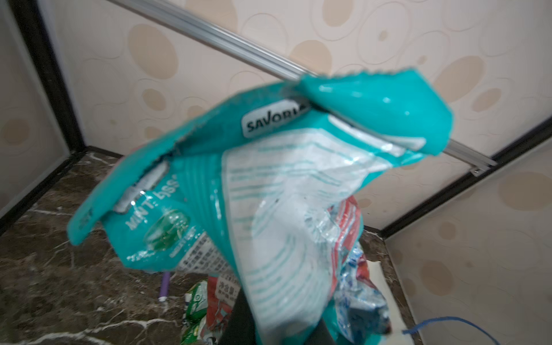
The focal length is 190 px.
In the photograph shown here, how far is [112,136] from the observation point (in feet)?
1.92

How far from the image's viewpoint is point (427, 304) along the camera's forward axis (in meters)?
0.68

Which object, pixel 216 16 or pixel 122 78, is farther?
pixel 122 78

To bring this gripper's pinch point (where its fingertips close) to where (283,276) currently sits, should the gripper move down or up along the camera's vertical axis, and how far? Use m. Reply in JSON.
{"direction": "up", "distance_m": 0.021}

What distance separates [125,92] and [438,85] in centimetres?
78.6

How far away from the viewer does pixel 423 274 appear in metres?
0.72

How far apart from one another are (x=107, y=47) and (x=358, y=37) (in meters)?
0.55

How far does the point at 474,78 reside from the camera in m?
0.46

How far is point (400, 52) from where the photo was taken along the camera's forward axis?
42.3 centimetres

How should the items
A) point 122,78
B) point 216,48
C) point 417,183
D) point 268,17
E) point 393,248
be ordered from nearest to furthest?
point 268,17, point 216,48, point 122,78, point 417,183, point 393,248

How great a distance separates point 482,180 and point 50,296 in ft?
3.79

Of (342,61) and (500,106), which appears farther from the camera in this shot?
(500,106)

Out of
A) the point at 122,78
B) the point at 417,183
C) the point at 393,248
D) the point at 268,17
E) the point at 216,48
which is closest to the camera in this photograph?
the point at 268,17

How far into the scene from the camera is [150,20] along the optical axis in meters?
0.39

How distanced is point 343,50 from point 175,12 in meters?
0.35

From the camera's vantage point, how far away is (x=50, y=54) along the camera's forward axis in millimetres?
424

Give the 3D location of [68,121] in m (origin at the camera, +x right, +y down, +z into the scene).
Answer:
(-0.557, -0.131, 0.521)

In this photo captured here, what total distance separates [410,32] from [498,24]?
0.555ft

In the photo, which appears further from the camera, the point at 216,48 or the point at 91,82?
the point at 91,82

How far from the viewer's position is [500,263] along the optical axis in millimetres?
546

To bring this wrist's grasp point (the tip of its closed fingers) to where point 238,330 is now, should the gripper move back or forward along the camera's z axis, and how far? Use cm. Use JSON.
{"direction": "back", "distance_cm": 3.7}

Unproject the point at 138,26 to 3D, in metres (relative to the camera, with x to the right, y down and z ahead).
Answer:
(-0.284, -0.287, 0.402)

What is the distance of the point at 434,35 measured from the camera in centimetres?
40.1

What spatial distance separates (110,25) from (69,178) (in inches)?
14.77

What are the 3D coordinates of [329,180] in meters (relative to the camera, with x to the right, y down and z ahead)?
(0.016, 0.002, 0.058)

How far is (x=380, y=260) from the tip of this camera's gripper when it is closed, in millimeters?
833

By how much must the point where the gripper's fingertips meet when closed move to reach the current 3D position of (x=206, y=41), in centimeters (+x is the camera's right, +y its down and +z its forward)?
(-14.1, -30.8, 30.9)
